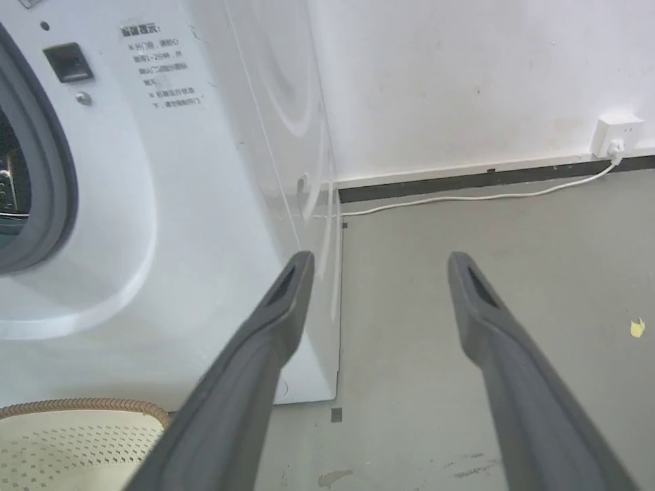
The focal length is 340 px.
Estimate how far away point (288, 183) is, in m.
0.333
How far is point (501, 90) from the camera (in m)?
0.725
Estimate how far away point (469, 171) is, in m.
0.840
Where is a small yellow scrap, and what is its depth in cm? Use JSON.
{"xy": [637, 326], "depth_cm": 54.9}
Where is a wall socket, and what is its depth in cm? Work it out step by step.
Pixel: (619, 127)
Opposite edges: (595, 130), (636, 142)
Apparent size = √((636 − 595)² + (142 − 130)²) = 43 px
Real size ≈ 10.6 cm
Depth = focal length × real size / apparent size = 340 × 10.6 / 43 = 83.8 cm
